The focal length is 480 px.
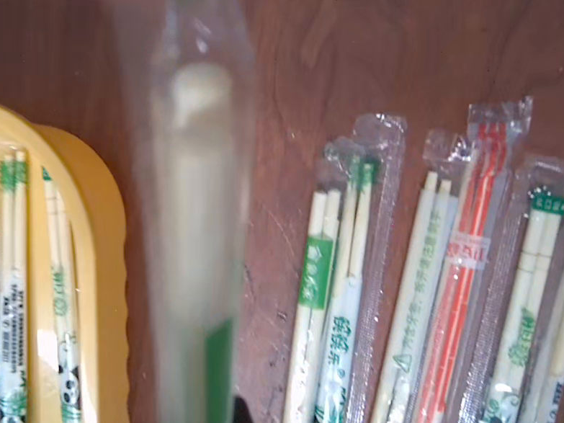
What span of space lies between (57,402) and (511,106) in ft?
0.729

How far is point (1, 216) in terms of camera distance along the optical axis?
0.653 ft

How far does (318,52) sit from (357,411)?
135 mm

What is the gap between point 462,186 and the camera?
197 millimetres

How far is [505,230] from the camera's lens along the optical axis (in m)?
0.200

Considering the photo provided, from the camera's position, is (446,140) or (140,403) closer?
(446,140)

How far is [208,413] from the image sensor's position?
0.092m

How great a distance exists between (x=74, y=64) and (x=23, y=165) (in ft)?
0.153

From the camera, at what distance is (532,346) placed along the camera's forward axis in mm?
203

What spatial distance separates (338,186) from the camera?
0.197 m

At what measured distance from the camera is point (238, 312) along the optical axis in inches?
8.12

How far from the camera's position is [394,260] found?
0.202 metres

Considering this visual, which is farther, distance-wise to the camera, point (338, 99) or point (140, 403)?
point (140, 403)

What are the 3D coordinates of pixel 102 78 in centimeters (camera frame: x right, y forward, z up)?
(-7.6, 19.1, 5.3)

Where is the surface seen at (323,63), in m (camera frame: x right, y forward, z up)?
(0.015, 0.191, 0.055)

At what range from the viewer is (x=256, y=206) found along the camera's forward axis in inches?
7.87

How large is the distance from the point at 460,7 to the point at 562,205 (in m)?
0.078

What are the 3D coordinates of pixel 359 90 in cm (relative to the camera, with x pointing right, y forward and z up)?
(2.9, 19.3, 4.5)

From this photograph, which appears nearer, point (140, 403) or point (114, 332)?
point (114, 332)

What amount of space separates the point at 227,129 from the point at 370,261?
75mm

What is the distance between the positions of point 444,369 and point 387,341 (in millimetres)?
22
